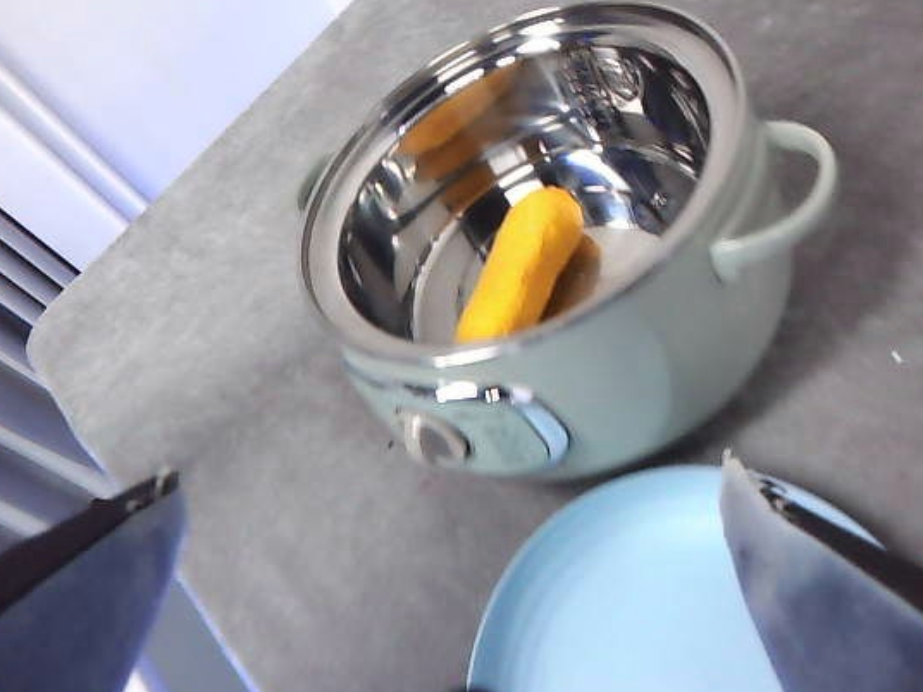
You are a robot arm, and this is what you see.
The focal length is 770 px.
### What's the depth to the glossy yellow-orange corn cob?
Depth: 16.4 inches.

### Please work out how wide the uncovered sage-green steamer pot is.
That'd be about 9.0 inches.

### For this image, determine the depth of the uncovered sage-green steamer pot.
13.0 inches, roughly.

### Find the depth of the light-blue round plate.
Approximately 14.0 inches.

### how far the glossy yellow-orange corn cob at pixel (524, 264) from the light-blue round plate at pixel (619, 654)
Roughly 7.8 inches in a straight line.

